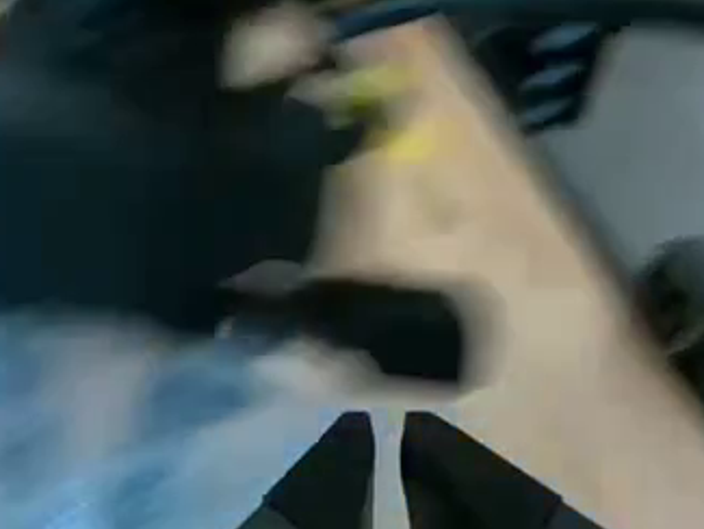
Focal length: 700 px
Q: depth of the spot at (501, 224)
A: About 43.5 centimetres.
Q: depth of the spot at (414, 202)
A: About 44.8 centimetres.
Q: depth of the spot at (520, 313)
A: About 38.6 centimetres.
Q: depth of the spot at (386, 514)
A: About 30.1 centimetres.
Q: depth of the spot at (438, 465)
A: About 8.4 centimetres.
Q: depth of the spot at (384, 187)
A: About 45.7 centimetres.
